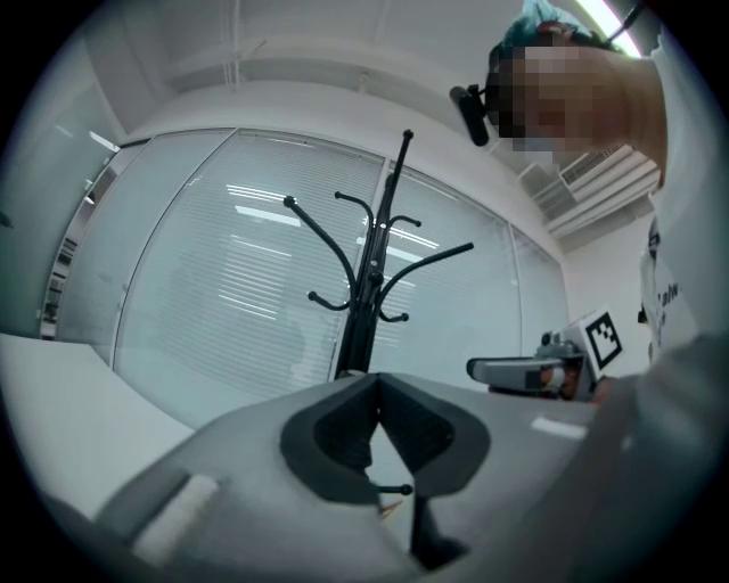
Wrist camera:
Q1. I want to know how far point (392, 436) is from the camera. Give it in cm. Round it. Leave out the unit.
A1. 8

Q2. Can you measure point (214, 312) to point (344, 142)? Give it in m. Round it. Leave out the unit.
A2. 1.31

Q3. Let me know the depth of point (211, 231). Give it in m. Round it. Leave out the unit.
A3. 0.61

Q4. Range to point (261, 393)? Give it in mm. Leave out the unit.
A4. 506

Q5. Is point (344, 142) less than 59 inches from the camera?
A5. yes

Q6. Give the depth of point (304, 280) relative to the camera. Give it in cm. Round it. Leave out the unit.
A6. 67

